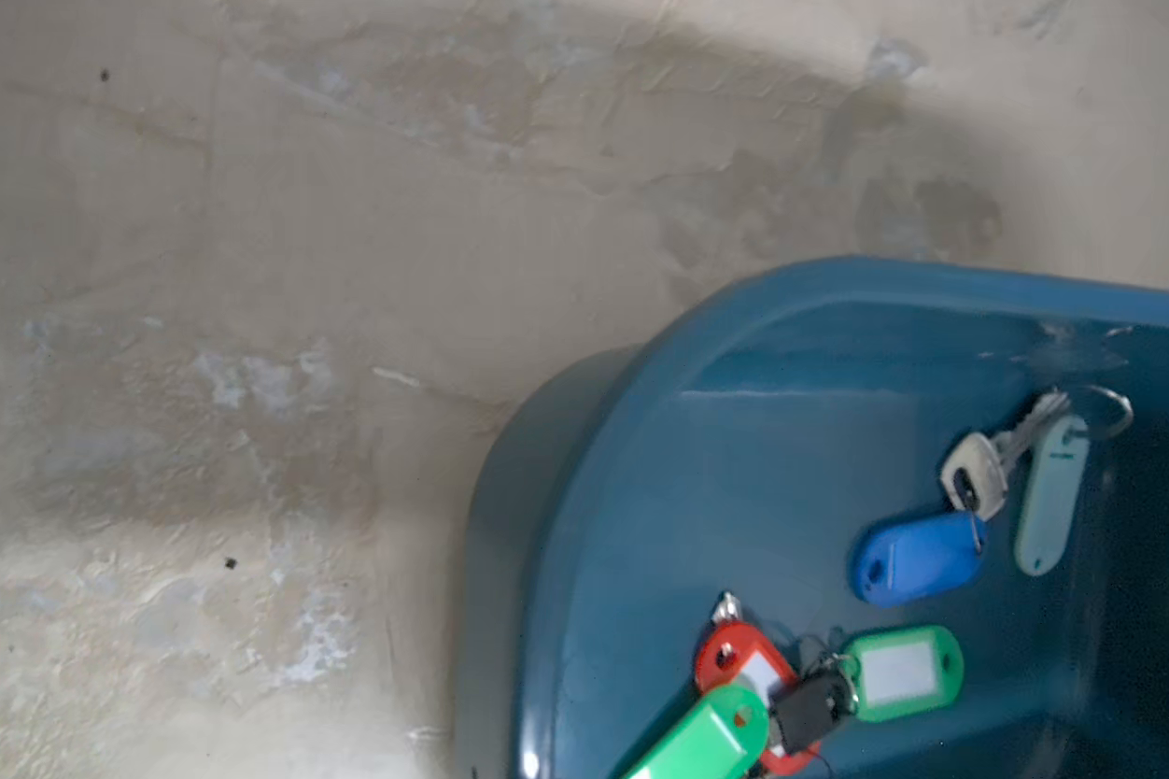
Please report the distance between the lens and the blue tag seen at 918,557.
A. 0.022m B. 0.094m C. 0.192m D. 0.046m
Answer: C
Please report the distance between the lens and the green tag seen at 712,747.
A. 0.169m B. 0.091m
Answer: A
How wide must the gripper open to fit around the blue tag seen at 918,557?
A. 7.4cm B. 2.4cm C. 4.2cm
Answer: B
